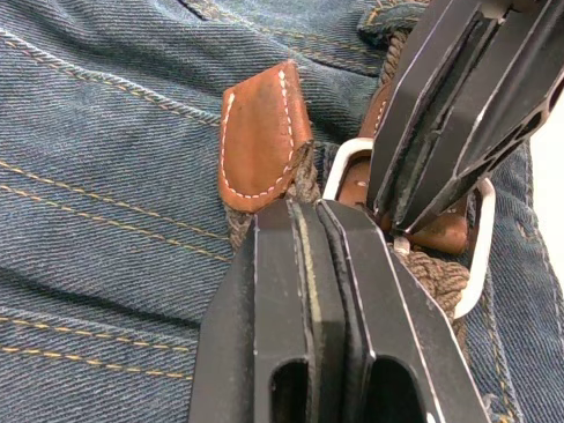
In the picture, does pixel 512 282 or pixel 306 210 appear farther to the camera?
pixel 512 282

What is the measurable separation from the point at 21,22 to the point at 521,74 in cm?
13.6

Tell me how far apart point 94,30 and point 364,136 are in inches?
3.49

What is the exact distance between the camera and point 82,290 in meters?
0.10

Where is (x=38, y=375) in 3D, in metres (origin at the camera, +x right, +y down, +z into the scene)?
(-0.048, 0.032, 0.090)

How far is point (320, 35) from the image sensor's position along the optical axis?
0.558ft

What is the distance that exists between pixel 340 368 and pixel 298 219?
0.086 feet

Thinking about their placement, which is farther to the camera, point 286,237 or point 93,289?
point 93,289

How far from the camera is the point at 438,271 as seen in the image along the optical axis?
0.341ft

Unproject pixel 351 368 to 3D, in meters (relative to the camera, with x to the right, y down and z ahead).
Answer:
(0.009, 0.021, 0.061)

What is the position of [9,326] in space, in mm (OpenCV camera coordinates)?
(-56, 24, 94)

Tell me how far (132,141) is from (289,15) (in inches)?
3.75

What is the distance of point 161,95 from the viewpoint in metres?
0.13

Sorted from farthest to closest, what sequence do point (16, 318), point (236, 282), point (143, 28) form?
point (143, 28) → point (16, 318) → point (236, 282)

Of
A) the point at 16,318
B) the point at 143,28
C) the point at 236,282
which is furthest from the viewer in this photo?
the point at 143,28

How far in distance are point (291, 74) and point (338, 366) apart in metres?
0.07

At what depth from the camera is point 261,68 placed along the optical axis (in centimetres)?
14.3

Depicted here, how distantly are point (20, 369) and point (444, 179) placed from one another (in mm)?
95

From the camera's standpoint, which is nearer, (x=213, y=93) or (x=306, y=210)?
(x=306, y=210)

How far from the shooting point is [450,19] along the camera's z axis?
0.10m

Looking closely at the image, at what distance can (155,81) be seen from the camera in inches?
5.37

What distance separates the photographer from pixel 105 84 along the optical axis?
127mm

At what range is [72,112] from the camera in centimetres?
11.9
